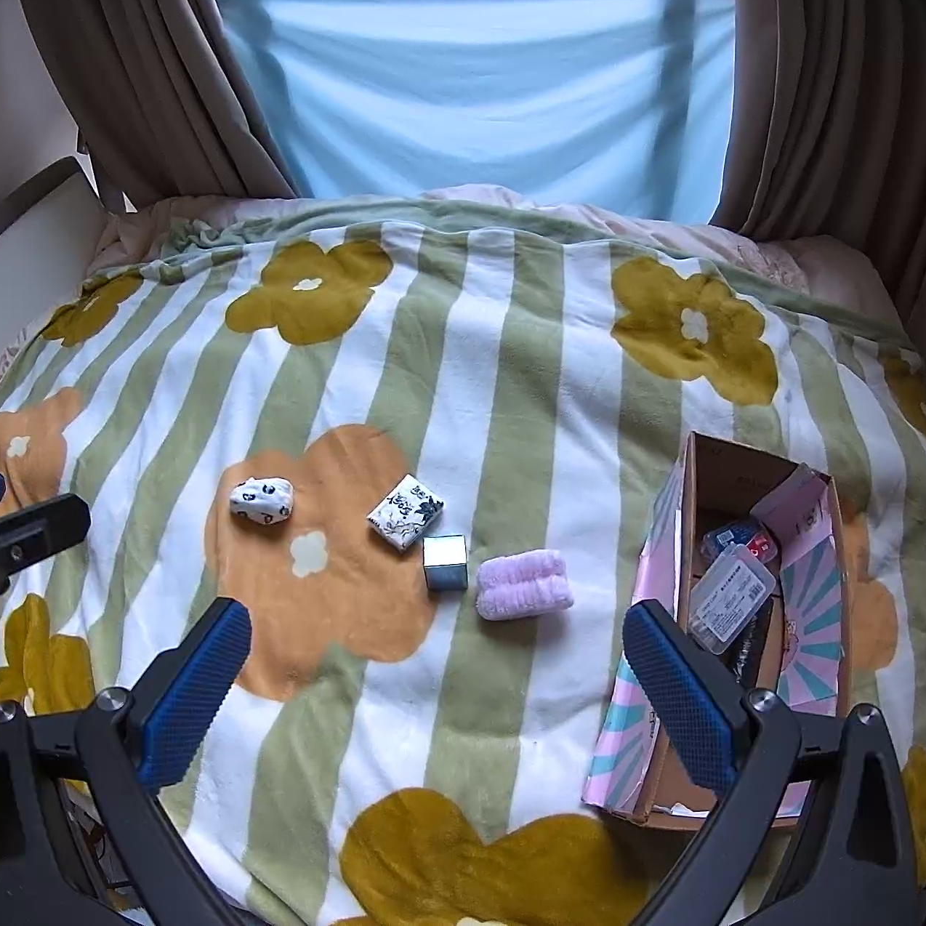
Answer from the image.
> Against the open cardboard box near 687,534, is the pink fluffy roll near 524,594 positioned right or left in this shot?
left
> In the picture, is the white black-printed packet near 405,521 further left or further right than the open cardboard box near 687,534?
left
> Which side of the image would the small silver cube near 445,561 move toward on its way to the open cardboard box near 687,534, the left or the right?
right
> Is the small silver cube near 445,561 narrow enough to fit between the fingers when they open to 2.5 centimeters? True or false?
false
